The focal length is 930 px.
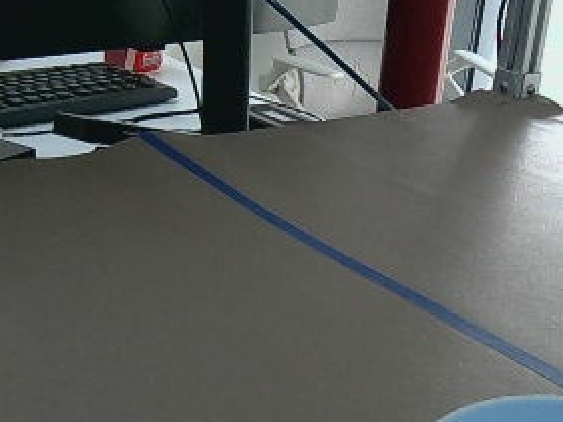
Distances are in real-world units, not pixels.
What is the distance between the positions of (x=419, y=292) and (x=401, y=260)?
0.129 feet

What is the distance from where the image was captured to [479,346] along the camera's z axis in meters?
0.418

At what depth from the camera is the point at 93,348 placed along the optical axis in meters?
0.396

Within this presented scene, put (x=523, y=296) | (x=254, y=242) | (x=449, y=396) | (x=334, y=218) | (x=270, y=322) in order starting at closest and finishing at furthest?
(x=449, y=396) < (x=270, y=322) < (x=523, y=296) < (x=254, y=242) < (x=334, y=218)

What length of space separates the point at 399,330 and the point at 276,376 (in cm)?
7.3

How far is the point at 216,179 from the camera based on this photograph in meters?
0.596

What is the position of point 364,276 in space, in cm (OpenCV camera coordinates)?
(4.3, 3.4, 47.9)

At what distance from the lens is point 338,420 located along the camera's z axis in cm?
35.4

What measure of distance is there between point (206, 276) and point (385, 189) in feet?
0.595

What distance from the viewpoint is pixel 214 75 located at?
75.3 cm

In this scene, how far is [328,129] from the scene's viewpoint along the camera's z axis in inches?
28.38

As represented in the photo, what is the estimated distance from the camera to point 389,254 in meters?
0.509

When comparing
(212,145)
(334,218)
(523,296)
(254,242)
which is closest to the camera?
(523,296)

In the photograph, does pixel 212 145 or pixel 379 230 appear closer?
pixel 379 230

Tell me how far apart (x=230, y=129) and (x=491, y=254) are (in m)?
0.302

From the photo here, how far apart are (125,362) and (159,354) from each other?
0.58 inches

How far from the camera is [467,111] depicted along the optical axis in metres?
0.808

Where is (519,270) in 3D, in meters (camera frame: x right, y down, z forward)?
(0.131, 0.033, 0.501)

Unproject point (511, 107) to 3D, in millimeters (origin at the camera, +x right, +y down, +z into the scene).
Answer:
(208, -94, 828)

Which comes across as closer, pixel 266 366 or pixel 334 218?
pixel 266 366

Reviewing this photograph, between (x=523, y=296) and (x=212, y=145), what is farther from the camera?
(x=212, y=145)

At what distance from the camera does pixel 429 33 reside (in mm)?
865

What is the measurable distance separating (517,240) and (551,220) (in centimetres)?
5.0
